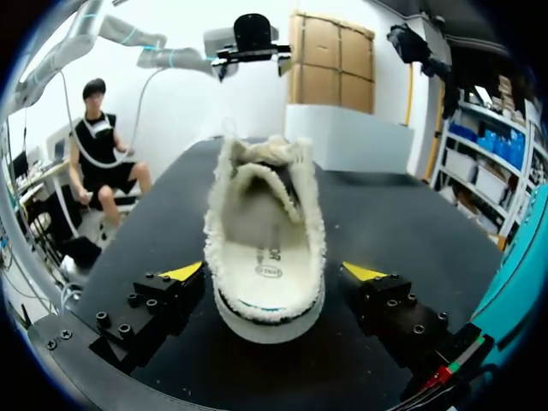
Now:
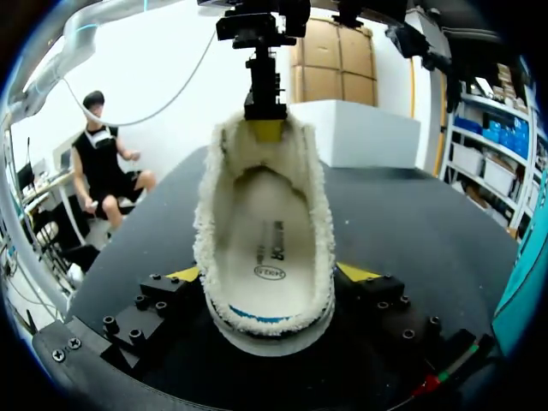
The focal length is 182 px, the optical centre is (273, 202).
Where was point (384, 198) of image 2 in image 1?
[373, 204]
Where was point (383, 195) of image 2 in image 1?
[373, 201]
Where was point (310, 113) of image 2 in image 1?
[306, 116]
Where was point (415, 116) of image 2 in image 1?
[410, 122]
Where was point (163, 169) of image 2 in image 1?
[158, 162]
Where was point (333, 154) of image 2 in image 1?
[328, 157]
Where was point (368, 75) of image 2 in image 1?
[366, 77]
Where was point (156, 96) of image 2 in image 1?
[153, 88]
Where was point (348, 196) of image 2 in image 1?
[340, 201]
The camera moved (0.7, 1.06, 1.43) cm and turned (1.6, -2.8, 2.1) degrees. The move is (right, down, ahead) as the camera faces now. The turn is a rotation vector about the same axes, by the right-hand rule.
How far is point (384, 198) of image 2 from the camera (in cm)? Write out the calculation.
In image 1: (373, 204)
Lens distortion: too large to triangulate
Depth by eye ≈ 24.0 cm
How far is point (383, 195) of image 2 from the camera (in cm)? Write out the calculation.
In image 1: (373, 201)
Lens distortion: too large to triangulate
Depth by eye ≈ 24.8 cm
